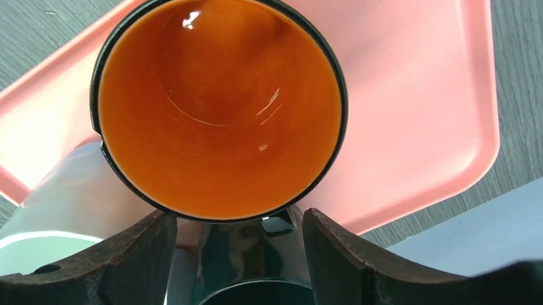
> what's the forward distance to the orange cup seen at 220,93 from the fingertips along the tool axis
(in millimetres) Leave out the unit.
69
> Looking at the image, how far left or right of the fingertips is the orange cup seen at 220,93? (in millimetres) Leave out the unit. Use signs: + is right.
-11
